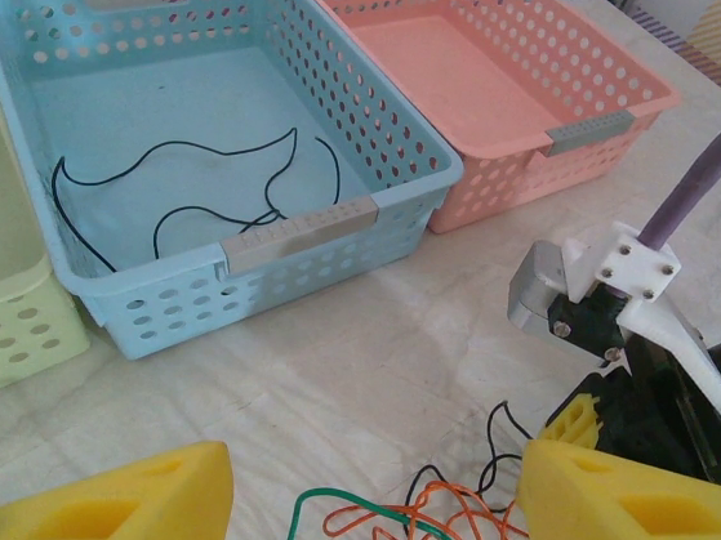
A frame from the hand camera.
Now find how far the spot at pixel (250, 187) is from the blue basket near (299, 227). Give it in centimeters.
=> about 14.0 centimeters
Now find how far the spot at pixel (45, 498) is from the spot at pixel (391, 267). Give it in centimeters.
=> about 27.9 centimeters
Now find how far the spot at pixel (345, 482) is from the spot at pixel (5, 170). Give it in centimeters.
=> about 30.0 centimeters
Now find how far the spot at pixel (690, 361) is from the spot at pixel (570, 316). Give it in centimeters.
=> about 4.2 centimeters
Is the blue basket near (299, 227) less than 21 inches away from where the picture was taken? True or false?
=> true
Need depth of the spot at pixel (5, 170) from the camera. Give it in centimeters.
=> about 34.0 centimeters
